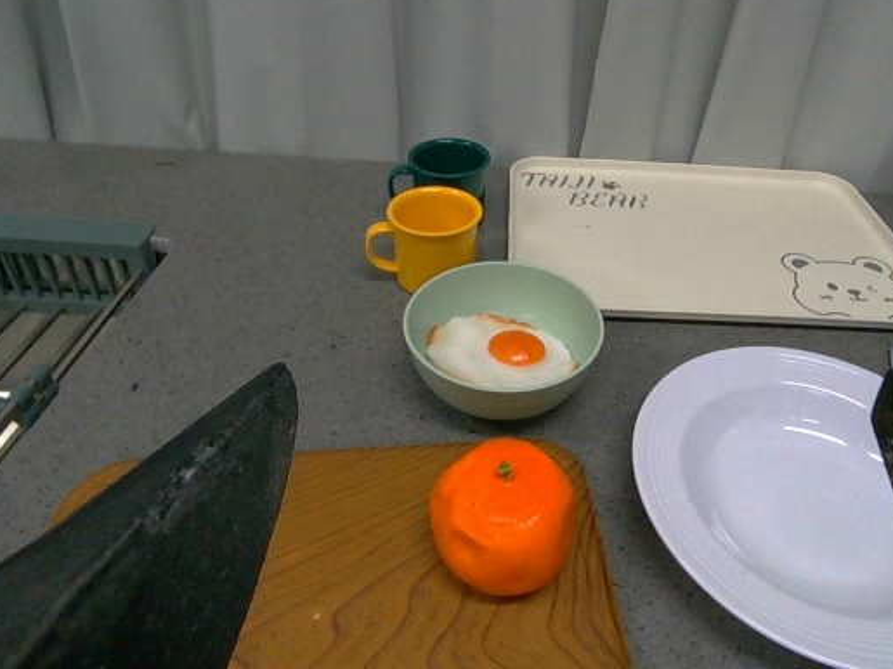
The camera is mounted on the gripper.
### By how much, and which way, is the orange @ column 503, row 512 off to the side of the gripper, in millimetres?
Something like 15 mm left.

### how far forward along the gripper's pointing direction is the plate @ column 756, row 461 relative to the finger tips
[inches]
I'd say 9.3 in.

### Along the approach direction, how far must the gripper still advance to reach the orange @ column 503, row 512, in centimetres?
Approximately 14.3 cm.

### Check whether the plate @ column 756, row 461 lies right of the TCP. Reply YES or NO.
YES

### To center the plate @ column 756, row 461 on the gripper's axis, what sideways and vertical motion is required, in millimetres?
Move the gripper 144 mm right and 262 mm down.

